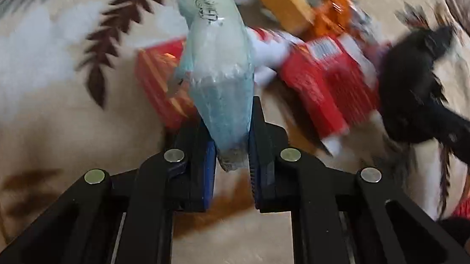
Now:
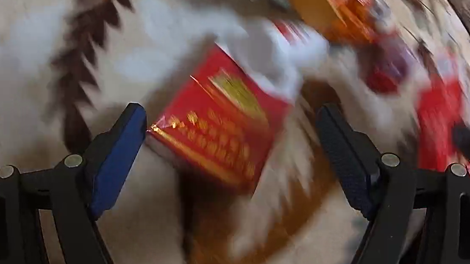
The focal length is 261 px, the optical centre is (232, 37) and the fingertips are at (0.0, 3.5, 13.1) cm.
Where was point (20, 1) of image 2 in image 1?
out of view
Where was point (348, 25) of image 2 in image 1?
[329, 33]
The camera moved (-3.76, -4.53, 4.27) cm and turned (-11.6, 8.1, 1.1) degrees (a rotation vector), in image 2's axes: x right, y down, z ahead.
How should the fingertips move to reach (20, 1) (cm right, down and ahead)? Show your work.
In image 1: out of view, so can't triangulate
Depth ≈ 11.7 cm
Right of the camera ≈ -12.7 cm
Down from the camera ≈ -2.2 cm
From the fingertips = (right, down, depth) - fingertips = (-12.7, -2.2, 11.7) - (0.0, 3.5, 13.1) = (-12.7, -5.7, -1.4) cm
Between the fingers? no
